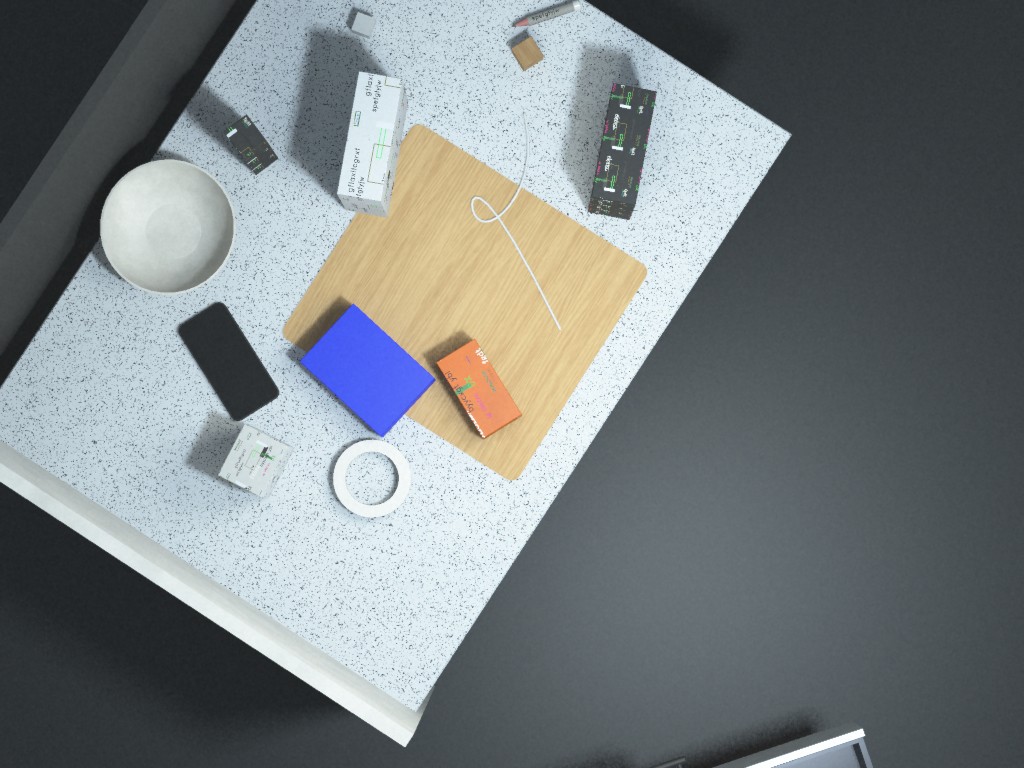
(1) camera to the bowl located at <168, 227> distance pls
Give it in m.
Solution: 3.87 m
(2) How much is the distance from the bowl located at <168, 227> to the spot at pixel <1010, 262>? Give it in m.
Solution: 1.47 m
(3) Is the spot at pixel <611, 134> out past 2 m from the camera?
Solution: yes
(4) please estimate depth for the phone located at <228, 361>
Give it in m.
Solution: 3.86 m
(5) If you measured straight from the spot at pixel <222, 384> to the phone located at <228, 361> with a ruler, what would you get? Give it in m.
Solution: 0.03 m
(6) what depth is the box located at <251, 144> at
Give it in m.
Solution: 3.69 m
